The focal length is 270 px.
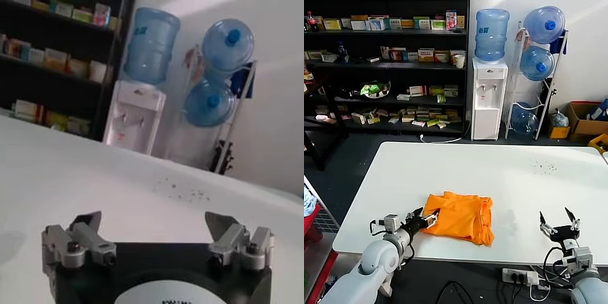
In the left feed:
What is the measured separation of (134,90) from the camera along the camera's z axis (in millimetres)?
1527

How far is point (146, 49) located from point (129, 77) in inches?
7.71

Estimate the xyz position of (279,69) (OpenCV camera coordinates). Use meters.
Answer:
(0.838, -0.540, 1.829)

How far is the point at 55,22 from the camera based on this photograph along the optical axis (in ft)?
5.818

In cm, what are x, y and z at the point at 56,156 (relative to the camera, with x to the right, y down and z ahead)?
(-18.7, 0.9, 52.7)

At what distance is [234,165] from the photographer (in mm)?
2029

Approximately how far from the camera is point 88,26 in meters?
1.609

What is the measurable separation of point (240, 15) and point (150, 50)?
2.184ft

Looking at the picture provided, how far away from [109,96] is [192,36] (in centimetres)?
66.0

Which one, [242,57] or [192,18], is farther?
[192,18]

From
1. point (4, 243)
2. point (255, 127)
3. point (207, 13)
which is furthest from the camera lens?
point (255, 127)

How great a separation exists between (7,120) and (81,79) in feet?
3.419

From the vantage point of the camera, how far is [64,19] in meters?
1.592

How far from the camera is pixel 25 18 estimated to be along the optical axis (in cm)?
177.3

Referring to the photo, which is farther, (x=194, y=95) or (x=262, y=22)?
(x=262, y=22)

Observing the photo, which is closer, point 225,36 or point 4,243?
point 4,243

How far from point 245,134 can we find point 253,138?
0.062 meters

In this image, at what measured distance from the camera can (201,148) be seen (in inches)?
78.70

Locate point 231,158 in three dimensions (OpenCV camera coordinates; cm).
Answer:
(52.3, 4.7, 182.2)

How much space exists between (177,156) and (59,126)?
850mm

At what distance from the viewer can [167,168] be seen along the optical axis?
63.4 centimetres

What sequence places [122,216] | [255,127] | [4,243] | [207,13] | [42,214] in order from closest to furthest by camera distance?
1. [4,243]
2. [42,214]
3. [122,216]
4. [207,13]
5. [255,127]

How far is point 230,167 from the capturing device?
1.943 m
